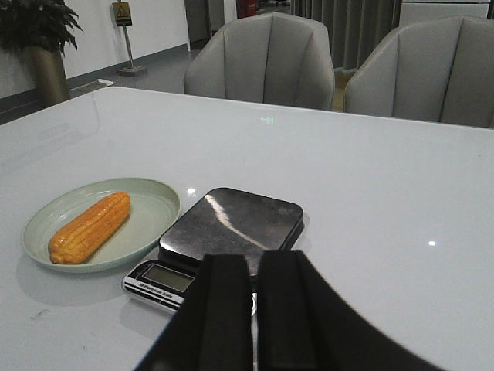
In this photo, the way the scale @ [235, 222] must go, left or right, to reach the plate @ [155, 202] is left.
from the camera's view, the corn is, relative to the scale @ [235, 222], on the left.
